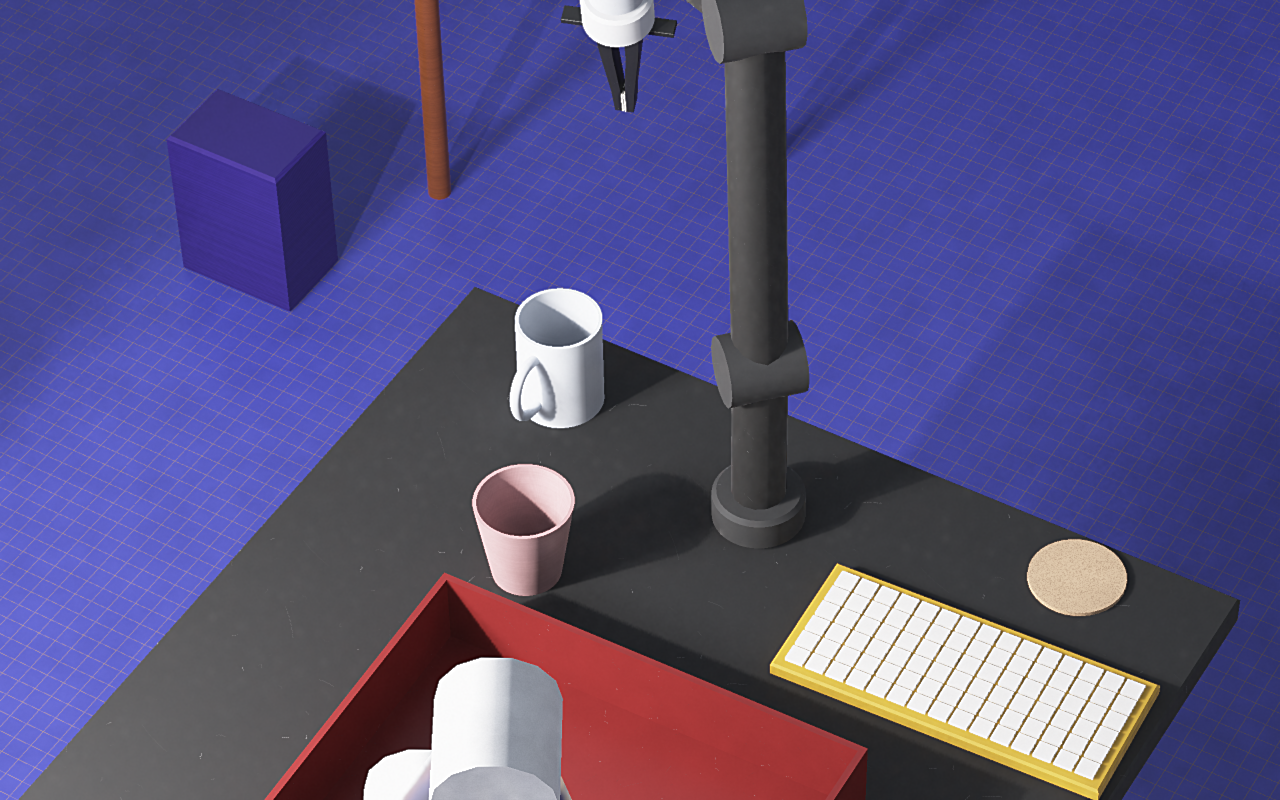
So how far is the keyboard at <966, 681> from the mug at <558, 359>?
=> about 0.47 m
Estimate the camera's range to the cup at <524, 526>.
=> about 3.42 m
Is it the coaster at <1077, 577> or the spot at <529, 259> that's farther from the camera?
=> the spot at <529, 259>
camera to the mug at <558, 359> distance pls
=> about 3.47 m
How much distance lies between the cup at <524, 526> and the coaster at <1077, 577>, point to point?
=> about 0.48 m
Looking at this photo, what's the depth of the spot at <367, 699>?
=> about 3.25 m
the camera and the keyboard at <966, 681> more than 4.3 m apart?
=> nope
